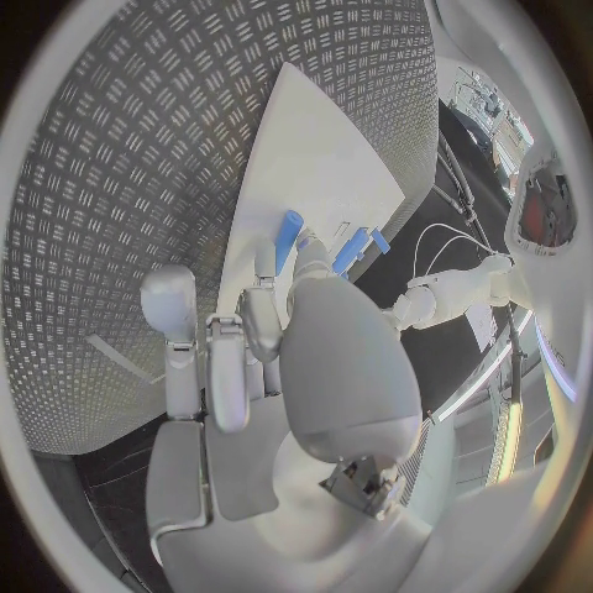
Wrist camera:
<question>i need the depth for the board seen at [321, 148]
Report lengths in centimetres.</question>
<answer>about 9.3 centimeters</answer>
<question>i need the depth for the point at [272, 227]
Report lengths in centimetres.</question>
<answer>about 12.3 centimeters</answer>
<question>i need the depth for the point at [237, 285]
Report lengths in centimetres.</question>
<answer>about 14.7 centimeters</answer>
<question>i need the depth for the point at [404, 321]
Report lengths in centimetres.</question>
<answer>about 38.2 centimeters</answer>
